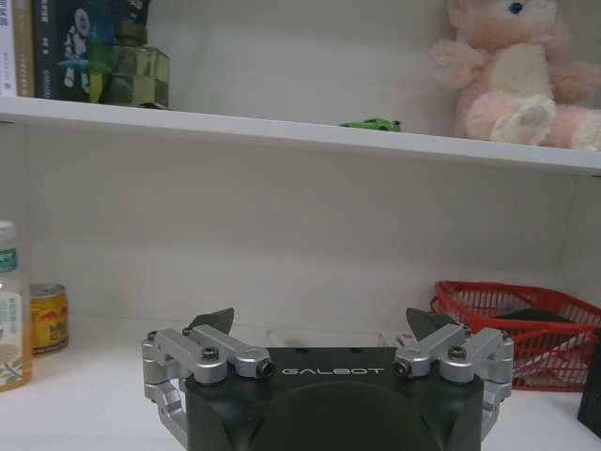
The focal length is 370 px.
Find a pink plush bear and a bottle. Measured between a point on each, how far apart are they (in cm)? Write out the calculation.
Pink plush bear: at (505, 70), depth ~ 51.8 cm
Bottle: at (15, 328), depth ~ 44.4 cm
Difference in the image plane ~ 72.0 cm
Depth difference = 51.8 - 44.4 = 7.4 cm
Distance = sqrt(difference in the image plane**2 + depth difference**2) = sqrt(72.0**2 + 7.4**2) = 72.4 cm
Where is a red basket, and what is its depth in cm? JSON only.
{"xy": [554, 351], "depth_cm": 53.2}
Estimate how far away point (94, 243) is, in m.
0.646
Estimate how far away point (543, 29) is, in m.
0.511
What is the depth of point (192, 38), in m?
0.596
